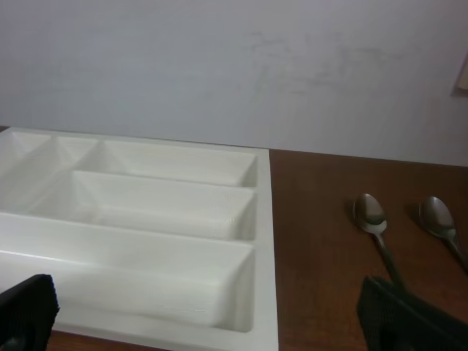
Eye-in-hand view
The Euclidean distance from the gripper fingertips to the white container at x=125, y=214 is 13.4 in.
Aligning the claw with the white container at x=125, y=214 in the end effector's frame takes 4.2 in left and 6.0 in down.
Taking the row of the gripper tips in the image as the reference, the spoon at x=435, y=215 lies above it.
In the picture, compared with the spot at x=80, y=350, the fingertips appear higher.
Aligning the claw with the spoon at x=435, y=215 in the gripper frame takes 11.7 in right and 5.8 in down.
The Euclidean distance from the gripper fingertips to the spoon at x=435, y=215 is 17.0 in.
